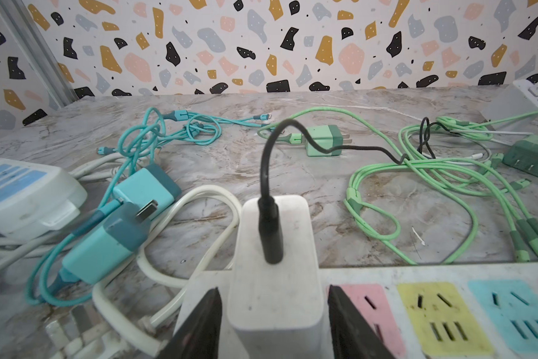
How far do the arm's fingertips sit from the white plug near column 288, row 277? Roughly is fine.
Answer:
0.03 m
